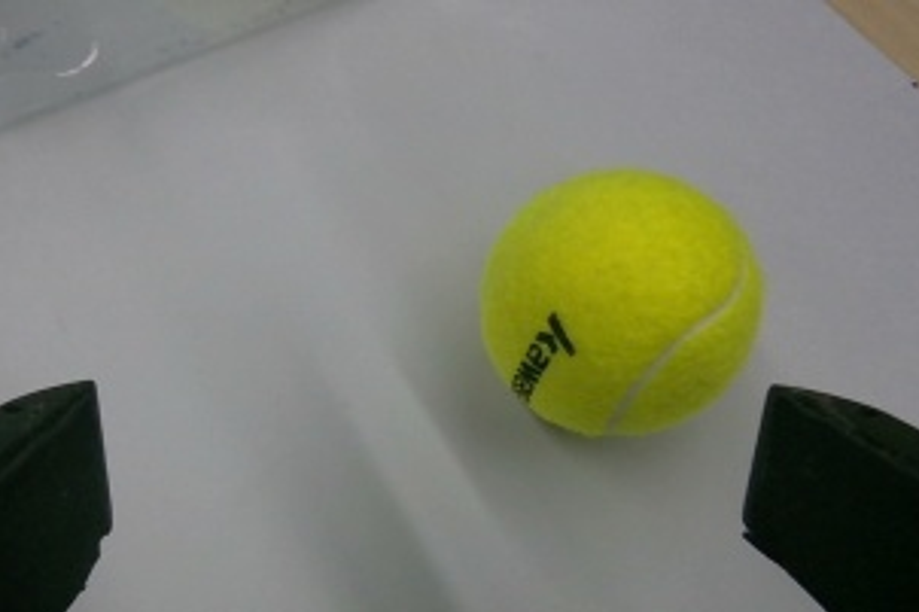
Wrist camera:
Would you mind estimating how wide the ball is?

roughly 6.0 centimeters

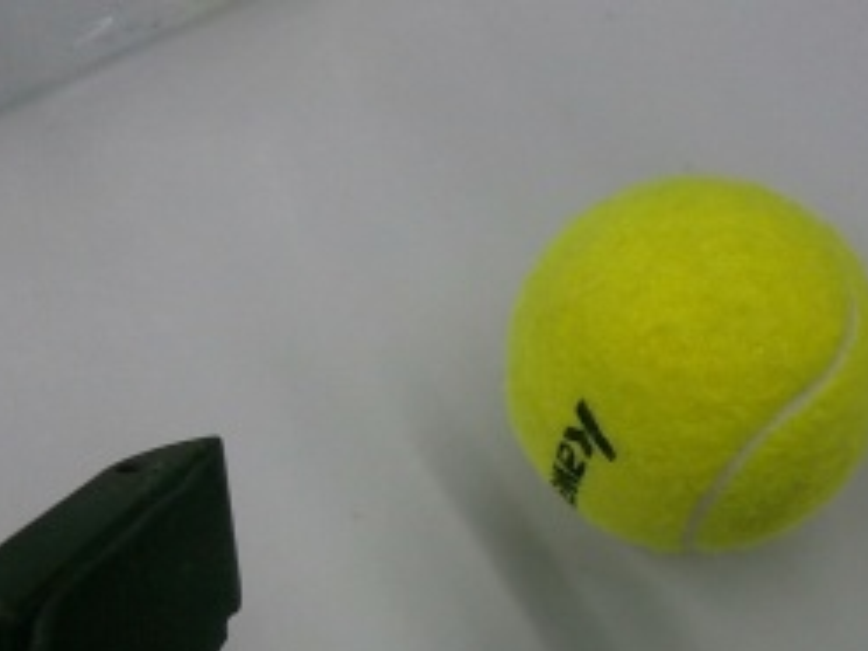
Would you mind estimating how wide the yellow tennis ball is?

roughly 5.8 centimeters

